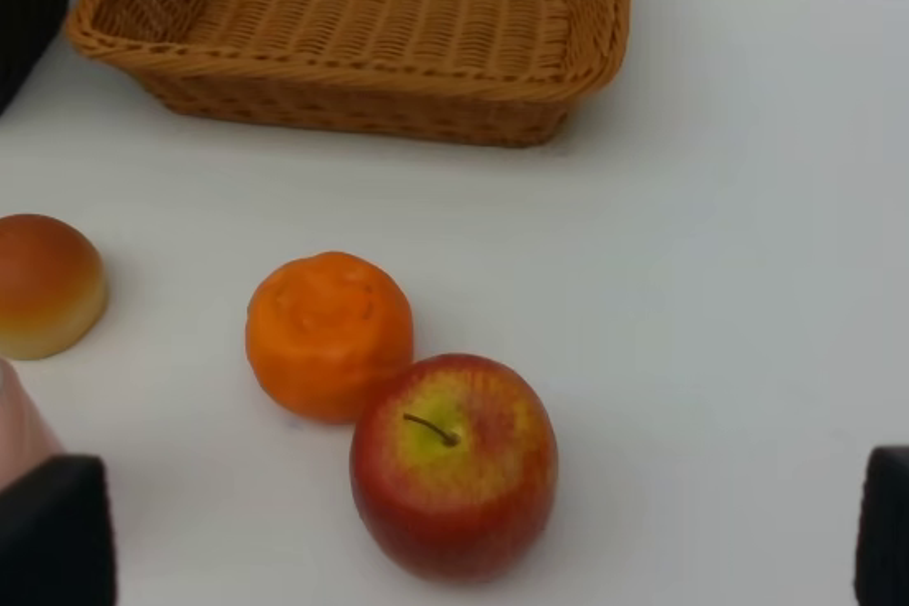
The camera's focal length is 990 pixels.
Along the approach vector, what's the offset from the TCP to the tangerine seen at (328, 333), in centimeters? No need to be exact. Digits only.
26
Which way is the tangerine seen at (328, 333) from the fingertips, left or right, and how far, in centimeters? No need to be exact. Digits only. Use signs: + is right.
-6
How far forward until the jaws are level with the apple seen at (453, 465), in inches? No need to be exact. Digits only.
7
